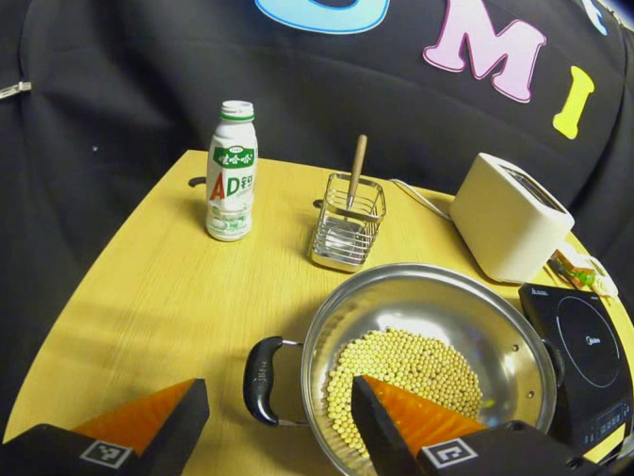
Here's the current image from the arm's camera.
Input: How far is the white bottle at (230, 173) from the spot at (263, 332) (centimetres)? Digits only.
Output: 20.6
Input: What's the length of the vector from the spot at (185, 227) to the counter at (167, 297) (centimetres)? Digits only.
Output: 14.1
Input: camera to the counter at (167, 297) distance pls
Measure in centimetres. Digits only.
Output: 29.4
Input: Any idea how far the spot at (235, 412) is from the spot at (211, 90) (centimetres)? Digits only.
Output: 66.4
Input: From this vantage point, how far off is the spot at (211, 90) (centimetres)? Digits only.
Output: 56.1
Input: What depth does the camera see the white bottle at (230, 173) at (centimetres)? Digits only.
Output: 33.6
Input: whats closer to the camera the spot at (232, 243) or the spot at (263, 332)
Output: spot at (263, 332)
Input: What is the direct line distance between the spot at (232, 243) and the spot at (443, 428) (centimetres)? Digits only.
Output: 35.8
